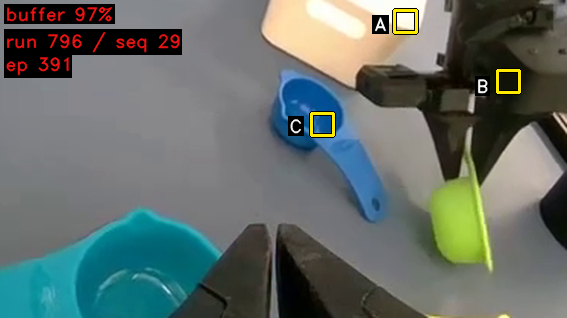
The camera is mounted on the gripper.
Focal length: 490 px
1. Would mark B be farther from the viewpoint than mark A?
no
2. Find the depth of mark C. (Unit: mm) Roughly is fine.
416 millimeters or so.
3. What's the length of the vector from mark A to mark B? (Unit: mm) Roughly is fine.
Roughly 142 millimeters.
